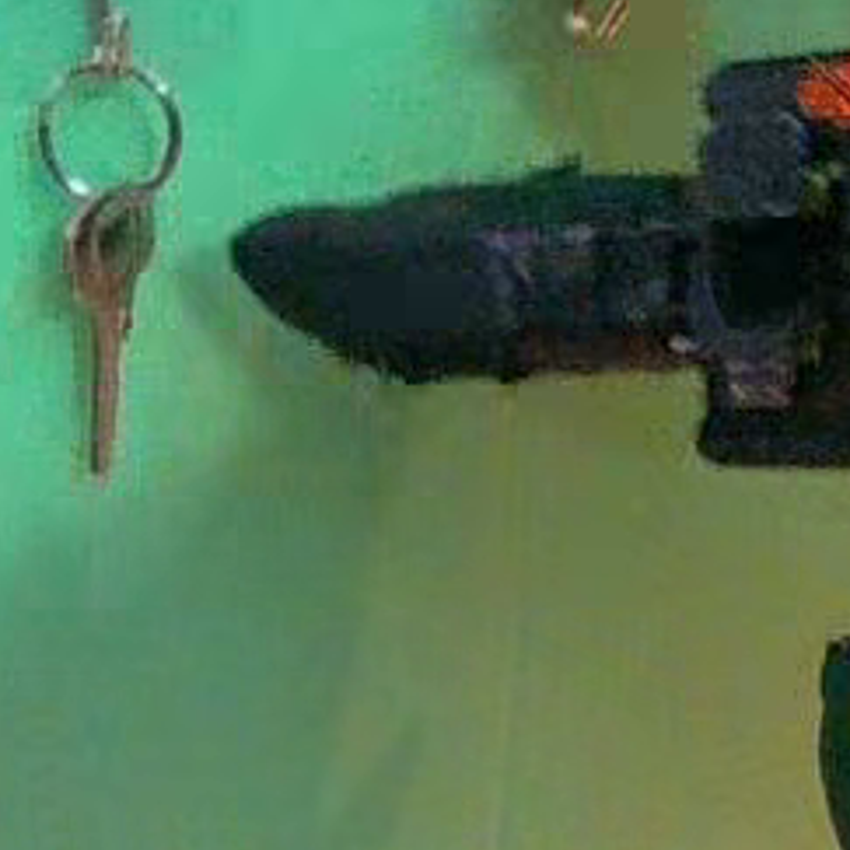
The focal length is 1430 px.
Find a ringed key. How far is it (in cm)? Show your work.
Position in the image: (110, 236)
Opposite edges: (111, 187), (111, 459)
Apparent size = 459 - 187 = 272 px
Real size ≈ 5.1 cm
Distance = focal length · real size / apparent size = 1430 · 5.1 / 272 = 26.8 cm
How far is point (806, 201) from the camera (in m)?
0.185
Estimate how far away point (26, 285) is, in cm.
24.9
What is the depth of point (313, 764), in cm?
32.3
